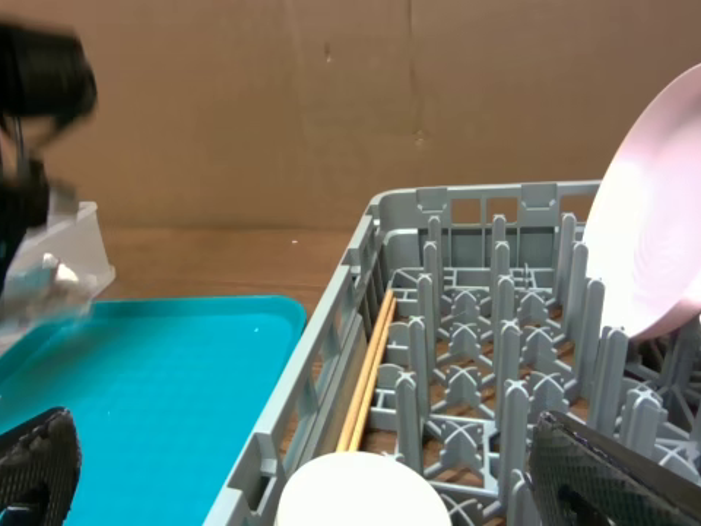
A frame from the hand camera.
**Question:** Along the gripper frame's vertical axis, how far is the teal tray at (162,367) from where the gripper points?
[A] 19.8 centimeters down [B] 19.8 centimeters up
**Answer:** [A]

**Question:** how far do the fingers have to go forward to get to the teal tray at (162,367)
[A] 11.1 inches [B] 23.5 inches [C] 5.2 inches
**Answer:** [A]

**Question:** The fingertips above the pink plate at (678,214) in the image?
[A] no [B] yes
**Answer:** [A]

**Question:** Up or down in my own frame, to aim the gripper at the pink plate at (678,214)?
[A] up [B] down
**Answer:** [B]

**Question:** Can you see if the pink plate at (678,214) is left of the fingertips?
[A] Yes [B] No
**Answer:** [B]

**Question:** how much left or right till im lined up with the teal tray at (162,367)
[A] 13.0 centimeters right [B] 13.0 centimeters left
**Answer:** [B]

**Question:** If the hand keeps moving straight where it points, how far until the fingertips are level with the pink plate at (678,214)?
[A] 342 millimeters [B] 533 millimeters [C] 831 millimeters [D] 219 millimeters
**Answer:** [D]

